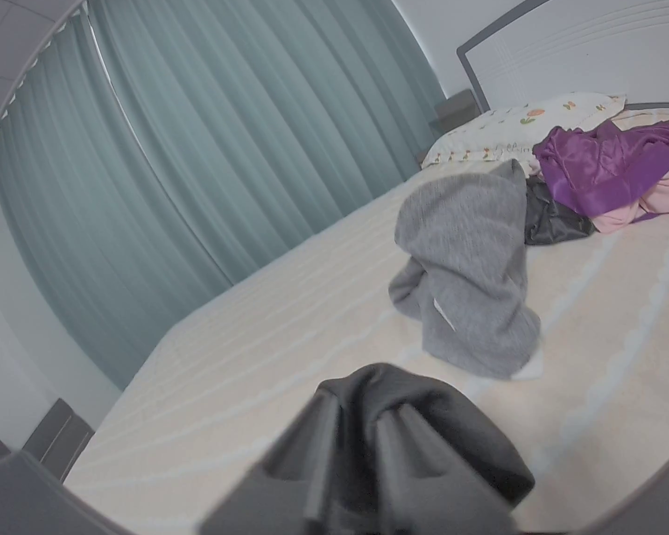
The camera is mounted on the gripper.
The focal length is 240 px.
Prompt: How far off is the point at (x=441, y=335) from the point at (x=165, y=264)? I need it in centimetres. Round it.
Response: 159 centimetres

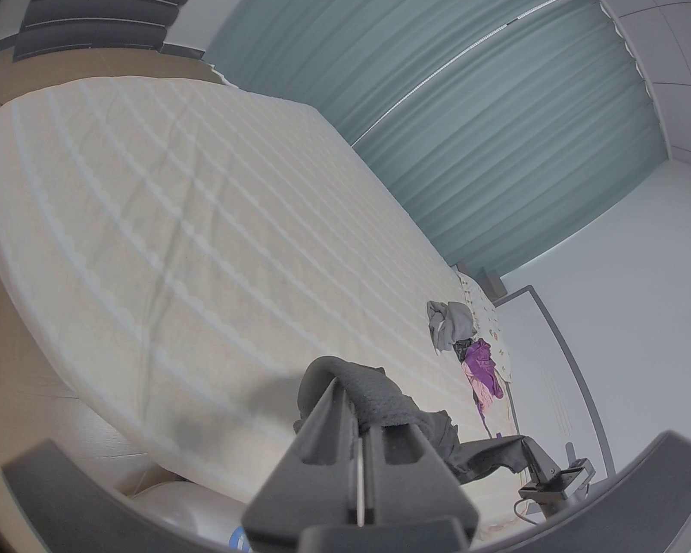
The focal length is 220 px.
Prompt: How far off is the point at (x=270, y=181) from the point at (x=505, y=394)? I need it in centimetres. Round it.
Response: 151 centimetres

